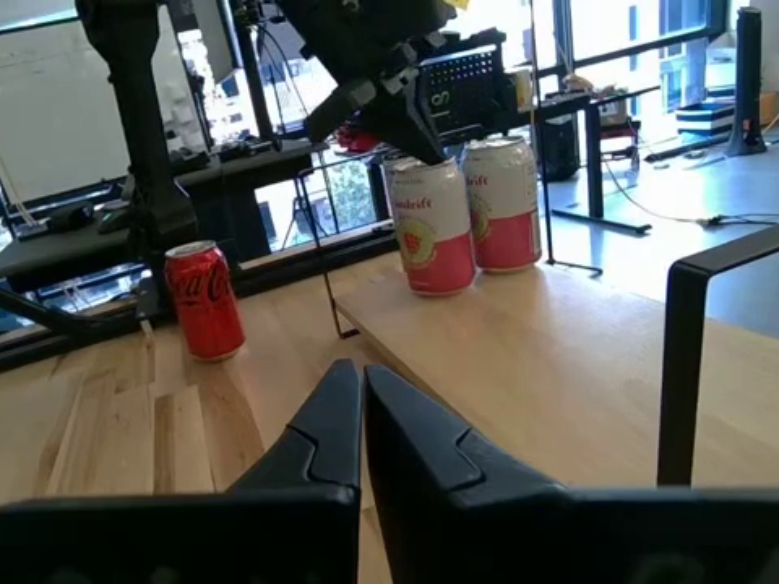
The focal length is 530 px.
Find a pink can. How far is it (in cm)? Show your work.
Position in the image: (500, 159)
Opposite edges: (496, 138), (509, 269)
Size in the image = √((509 − 496)² + (269 − 138)²) = 132 px
True size ≈ 12.2 cm
Depth = focal length × true size ÷ size in the image = 530 × 12.2 ÷ 132 = 49.0 cm
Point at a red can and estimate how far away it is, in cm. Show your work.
Position in the image: (198, 268)
Opposite edges: (190, 243), (219, 359)
Size in the image = √((219 − 190)² + (359 − 243)²) = 120 px
True size ≈ 12.9 cm
Depth = focal length × true size ÷ size in the image = 530 × 12.9 ÷ 120 = 57.0 cm
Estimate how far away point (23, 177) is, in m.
2.164
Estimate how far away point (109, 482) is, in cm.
41.4
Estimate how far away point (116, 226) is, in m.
1.134
